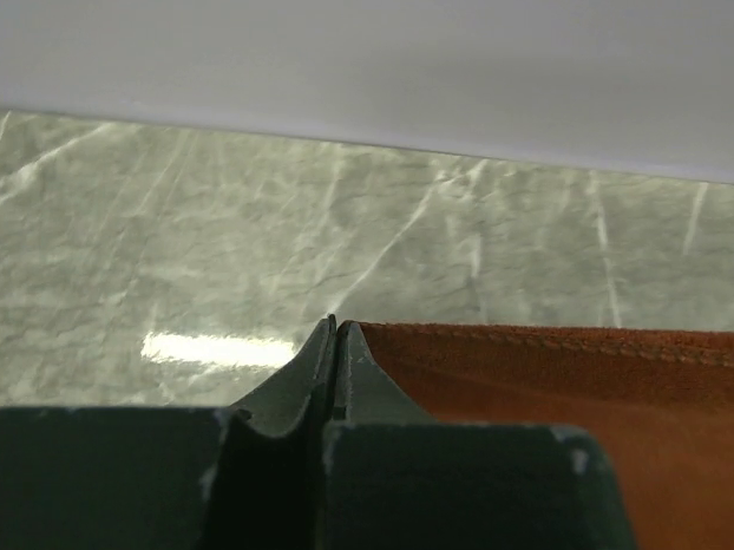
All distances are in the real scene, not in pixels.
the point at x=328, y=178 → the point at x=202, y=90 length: 100 mm
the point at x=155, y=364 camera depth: 293 mm
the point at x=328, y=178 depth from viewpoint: 325 mm
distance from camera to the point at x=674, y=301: 341 mm
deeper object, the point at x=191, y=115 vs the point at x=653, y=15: the point at x=191, y=115
